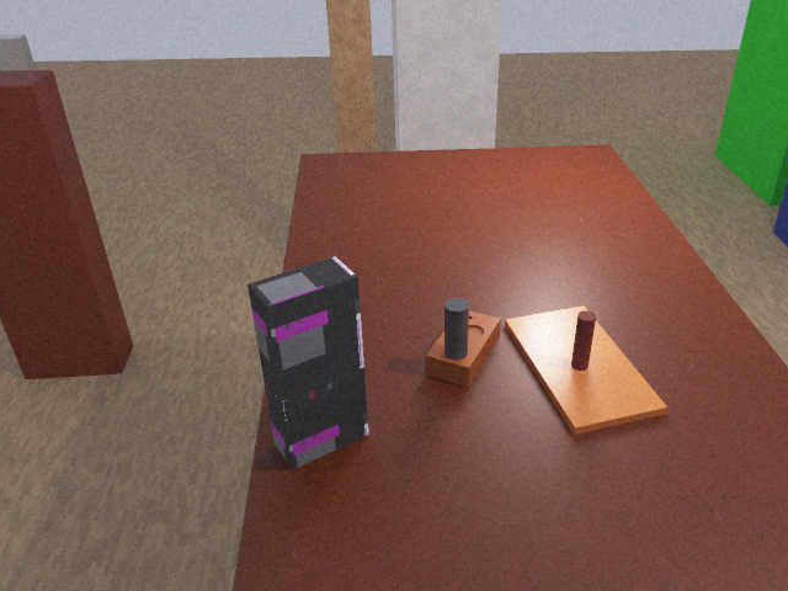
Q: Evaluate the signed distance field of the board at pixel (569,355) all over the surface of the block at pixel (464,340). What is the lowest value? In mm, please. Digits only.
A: 14
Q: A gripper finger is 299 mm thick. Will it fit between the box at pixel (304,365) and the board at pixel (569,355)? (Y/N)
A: N
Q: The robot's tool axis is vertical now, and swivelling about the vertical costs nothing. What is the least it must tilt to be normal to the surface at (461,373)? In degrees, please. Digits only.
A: 90
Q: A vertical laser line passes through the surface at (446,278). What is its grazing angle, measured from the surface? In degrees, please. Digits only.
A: 90
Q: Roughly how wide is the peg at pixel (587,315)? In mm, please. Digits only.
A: 19
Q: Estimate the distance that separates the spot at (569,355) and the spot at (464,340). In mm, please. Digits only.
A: 131
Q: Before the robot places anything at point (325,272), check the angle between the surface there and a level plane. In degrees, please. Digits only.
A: 0
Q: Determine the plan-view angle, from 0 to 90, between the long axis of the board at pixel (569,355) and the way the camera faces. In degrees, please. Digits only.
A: 12
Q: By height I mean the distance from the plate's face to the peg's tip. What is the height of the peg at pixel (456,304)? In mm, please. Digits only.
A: 64
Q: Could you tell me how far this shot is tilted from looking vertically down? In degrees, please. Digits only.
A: 57
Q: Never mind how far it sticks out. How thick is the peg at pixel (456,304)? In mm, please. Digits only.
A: 26
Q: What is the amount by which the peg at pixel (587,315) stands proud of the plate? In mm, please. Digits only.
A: 68
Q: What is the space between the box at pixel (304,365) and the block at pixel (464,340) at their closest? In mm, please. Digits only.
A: 99
